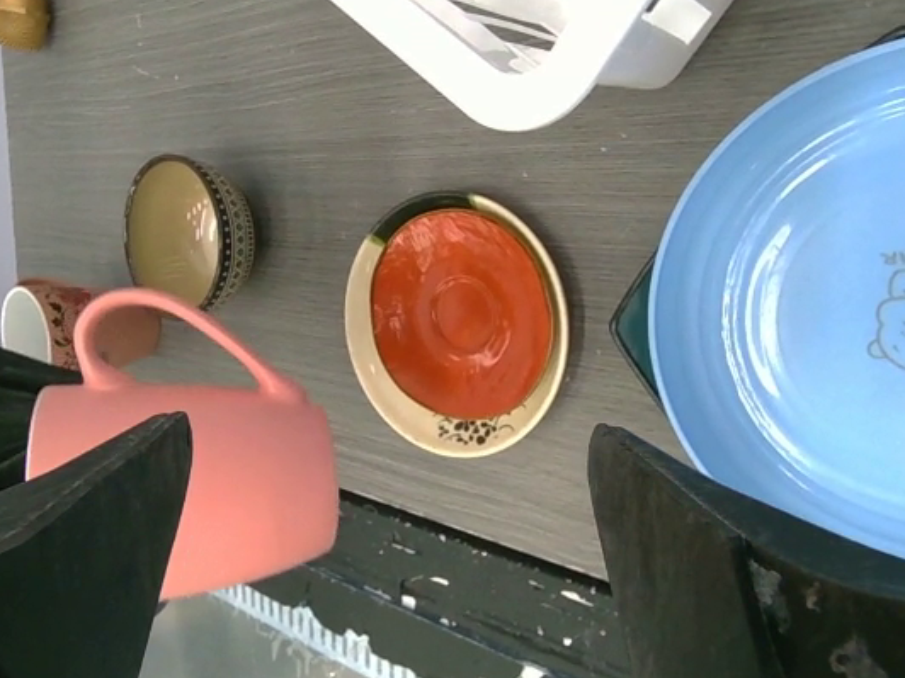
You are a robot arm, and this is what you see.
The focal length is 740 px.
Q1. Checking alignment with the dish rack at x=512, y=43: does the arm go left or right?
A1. right

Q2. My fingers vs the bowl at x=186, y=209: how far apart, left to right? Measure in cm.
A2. left by 13.9 centimetres

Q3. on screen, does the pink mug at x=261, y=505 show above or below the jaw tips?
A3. below

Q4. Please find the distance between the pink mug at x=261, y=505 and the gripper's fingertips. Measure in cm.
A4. 12.3 centimetres

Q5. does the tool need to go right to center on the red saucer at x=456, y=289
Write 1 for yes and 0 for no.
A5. 1

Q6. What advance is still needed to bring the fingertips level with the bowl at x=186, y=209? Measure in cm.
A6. 29.7 centimetres

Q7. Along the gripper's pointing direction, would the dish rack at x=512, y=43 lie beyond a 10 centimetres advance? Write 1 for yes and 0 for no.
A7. 1

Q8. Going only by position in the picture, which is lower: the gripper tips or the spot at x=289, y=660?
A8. the spot at x=289, y=660

